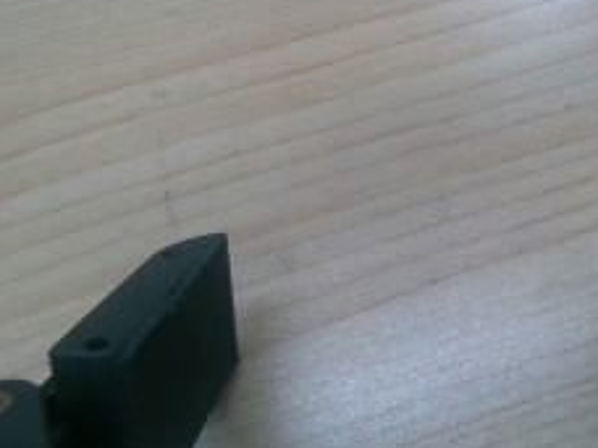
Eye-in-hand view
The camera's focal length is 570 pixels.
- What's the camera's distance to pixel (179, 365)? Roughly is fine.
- ~8 centimetres.
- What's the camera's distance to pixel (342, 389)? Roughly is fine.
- ~10 centimetres.
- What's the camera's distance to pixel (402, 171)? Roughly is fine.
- ~12 centimetres.
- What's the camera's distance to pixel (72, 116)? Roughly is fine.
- ~15 centimetres.
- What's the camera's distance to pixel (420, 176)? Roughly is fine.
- ~12 centimetres.
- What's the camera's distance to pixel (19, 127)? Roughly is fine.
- ~15 centimetres.
